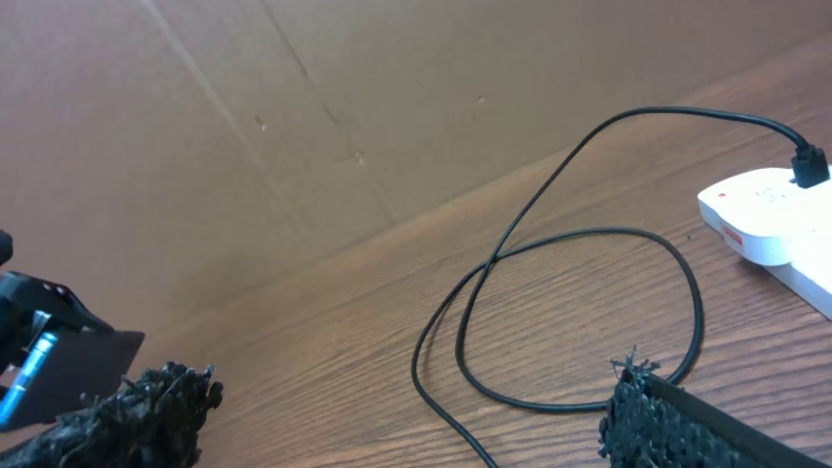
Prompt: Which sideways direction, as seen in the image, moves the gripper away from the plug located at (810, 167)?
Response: left

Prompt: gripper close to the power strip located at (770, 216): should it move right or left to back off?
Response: left

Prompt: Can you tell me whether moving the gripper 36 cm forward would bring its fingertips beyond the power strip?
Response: yes

